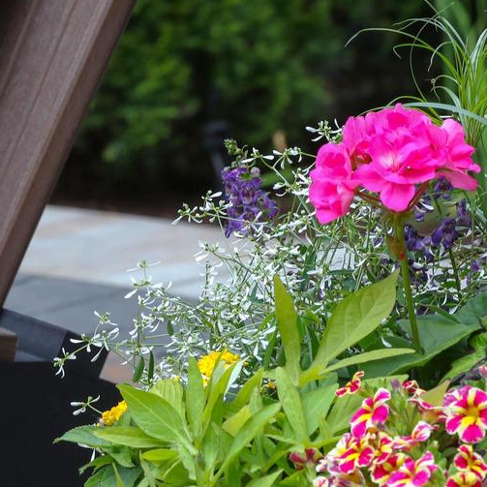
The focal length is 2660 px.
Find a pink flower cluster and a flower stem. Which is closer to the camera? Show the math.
Pink flower cluster: pixel (436, 481), depth ≈ 140.8 cm
Flower stem: pixel (406, 281), depth ≈ 156.2 cm
Depths: 140.8 < 156.2
Answer: pink flower cluster
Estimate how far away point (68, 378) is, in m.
1.952
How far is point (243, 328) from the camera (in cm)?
166.3
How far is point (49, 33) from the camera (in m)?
2.108
